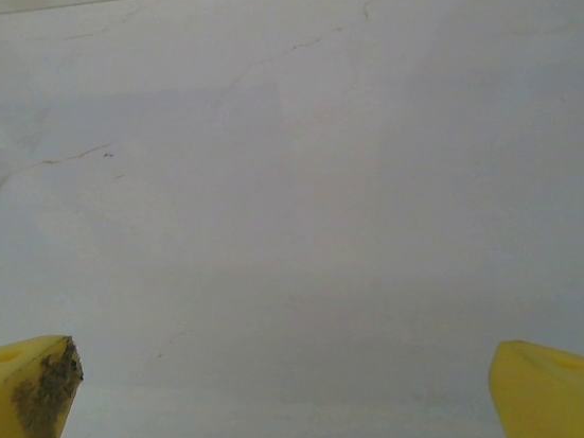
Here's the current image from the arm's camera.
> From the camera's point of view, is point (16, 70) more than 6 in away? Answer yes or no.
yes
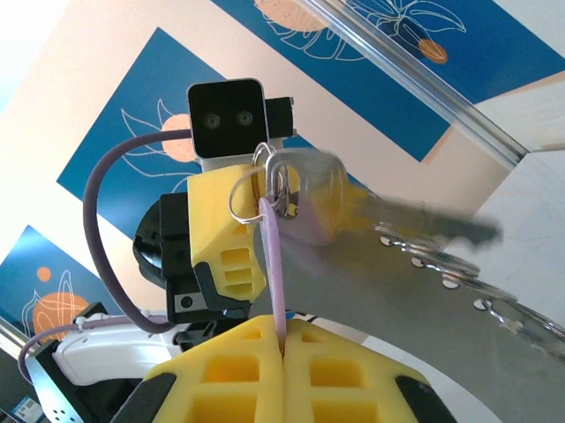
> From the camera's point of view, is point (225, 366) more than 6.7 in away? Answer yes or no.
no
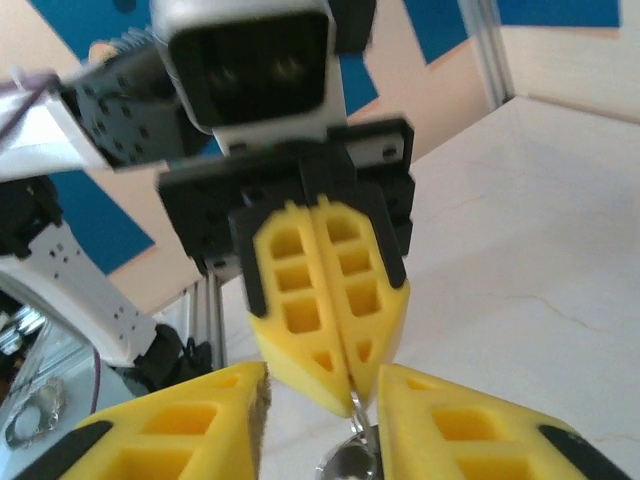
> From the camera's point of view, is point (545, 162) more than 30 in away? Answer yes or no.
no
